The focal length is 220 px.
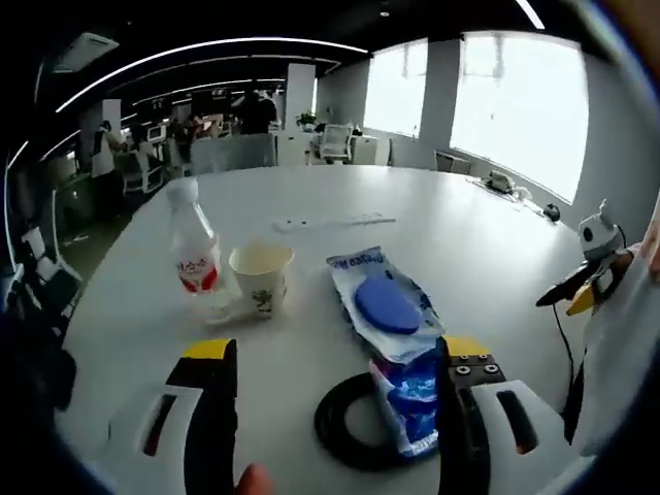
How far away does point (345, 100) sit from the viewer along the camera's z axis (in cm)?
436.9

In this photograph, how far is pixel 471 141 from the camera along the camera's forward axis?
6.787ft

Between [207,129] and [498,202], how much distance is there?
8.354 ft

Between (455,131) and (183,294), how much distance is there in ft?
10.057

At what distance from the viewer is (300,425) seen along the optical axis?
0.491 ft

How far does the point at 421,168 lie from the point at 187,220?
1.585m

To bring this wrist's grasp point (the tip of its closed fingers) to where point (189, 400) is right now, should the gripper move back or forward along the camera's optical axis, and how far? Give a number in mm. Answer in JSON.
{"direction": "back", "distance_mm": 76}

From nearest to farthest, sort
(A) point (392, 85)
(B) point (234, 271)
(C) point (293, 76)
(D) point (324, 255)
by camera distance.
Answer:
(B) point (234, 271) < (D) point (324, 255) < (A) point (392, 85) < (C) point (293, 76)

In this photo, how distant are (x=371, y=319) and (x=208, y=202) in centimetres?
54.9

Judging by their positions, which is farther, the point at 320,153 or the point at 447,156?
the point at 320,153

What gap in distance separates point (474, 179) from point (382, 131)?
277.4cm

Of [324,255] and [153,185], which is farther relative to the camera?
[153,185]

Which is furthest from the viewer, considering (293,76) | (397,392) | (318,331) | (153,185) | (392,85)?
(293,76)

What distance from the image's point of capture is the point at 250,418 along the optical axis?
0.481 feet

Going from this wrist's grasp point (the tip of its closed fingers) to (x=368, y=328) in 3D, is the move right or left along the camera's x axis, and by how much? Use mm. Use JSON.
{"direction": "right", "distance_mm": 41}

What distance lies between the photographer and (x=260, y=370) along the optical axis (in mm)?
194

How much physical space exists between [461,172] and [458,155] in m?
0.388

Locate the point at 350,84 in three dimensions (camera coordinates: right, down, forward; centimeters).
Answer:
(32.1, -377.0, 408.2)

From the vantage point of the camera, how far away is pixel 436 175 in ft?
3.764

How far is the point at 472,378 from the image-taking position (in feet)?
0.199

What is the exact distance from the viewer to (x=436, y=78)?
2.152m

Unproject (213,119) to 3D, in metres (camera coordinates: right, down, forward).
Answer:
(-1.297, -1.337, 1.759)

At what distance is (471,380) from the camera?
0.060m

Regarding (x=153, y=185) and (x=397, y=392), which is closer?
(x=397, y=392)

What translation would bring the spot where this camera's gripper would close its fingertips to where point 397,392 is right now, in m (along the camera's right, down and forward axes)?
(0.049, 0.062, 0.010)

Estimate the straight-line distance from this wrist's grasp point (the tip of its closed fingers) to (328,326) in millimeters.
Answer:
143

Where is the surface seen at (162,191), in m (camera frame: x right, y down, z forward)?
(-0.679, -0.211, 0.631)
